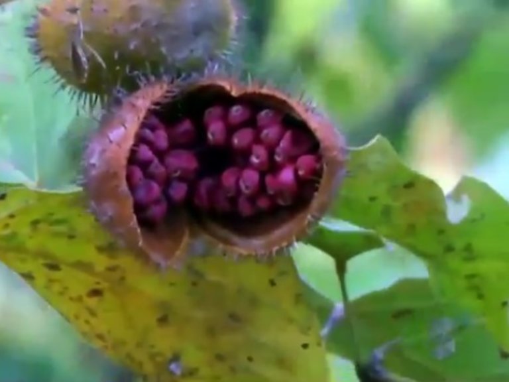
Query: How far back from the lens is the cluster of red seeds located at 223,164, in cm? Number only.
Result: 29.4
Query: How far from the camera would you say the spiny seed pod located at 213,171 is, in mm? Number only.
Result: 293
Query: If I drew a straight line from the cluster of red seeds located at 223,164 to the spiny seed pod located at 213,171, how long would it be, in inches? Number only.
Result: 0.1
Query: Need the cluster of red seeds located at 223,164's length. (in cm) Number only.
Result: 3.0
